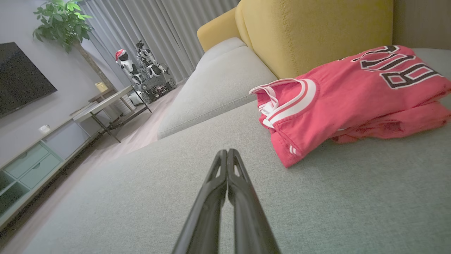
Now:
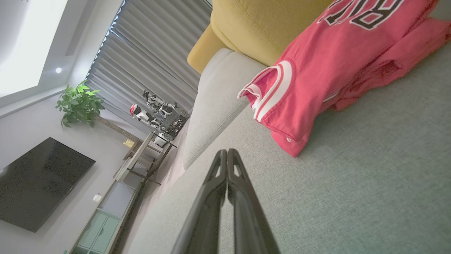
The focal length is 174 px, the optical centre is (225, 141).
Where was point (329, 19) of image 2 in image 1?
[363, 63]
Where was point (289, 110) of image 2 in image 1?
[304, 125]
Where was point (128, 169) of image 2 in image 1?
[91, 113]
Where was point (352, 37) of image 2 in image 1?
[377, 88]
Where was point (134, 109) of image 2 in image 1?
[120, 54]
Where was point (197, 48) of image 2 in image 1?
[211, 25]
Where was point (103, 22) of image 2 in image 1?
out of view
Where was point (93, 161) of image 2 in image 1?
[55, 89]
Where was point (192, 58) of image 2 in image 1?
[203, 33]
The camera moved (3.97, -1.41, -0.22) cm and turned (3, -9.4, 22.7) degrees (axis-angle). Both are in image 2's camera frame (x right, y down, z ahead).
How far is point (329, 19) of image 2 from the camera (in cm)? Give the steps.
Match in image 1: (363, 63)
Lens distortion: small
Without the rotation = (363, 63) rotated by (-3, 9.4, -22.7) degrees = (364, 6)
Disparity in x = 364 - 329 = 35 px
Pixels from centre = 364 - 225 = 139 px
Depth = (focal length * move right - pixels from centre * move ahead) / disparity = (174 * 3.97 - 139 * (-0.22)) / 35 = (690.78 - (-30.58)) / 35 = 721.36 / 35 = 20.6 cm
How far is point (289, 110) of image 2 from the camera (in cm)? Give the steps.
Match in image 1: (304, 125)
Lens distortion: small
Without the rotation = (304, 125) rotated by (-3, 9.4, -22.7) degrees = (328, 95)
Disparity in x = 328 - 289 = 39 px
Pixels from centre = 328 - 225 = 103 px
Depth = (focal length * move right - pixels from centre * move ahead) / disparity = (174 * 3.97 - 103 * (-0.22)) / 39 = (690.78 - (-22.66)) / 39 = 713.44 / 39 = 18.3 cm
